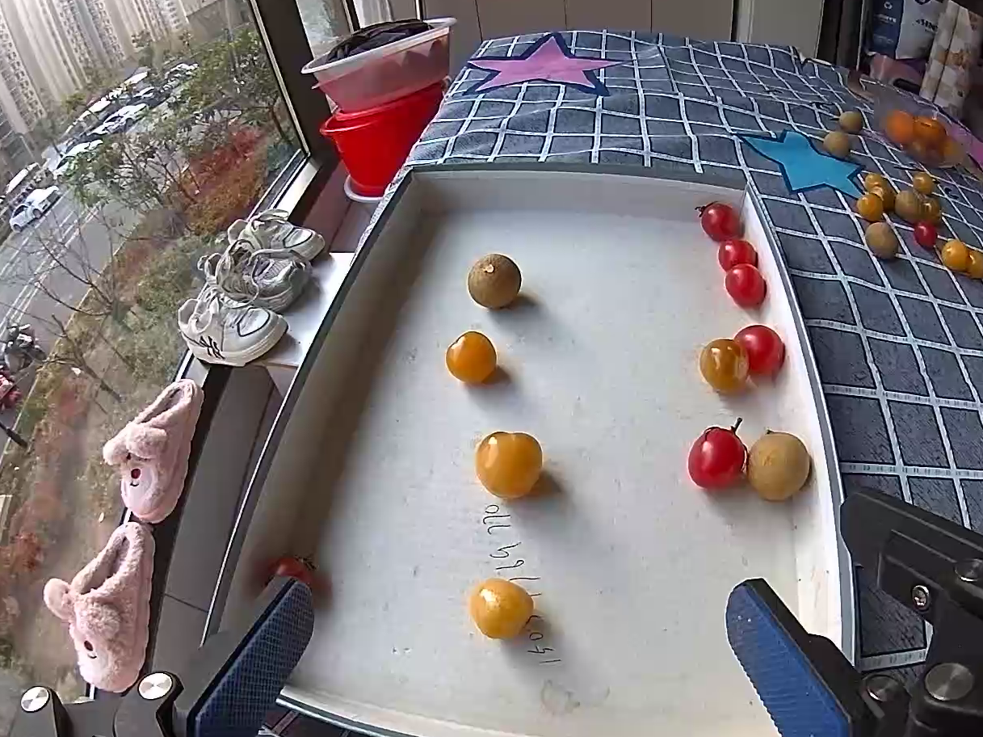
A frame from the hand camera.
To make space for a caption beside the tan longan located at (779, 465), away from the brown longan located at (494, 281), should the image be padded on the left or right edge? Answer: right
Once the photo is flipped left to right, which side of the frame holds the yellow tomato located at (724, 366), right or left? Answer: left
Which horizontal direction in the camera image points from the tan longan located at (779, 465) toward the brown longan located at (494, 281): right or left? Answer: left
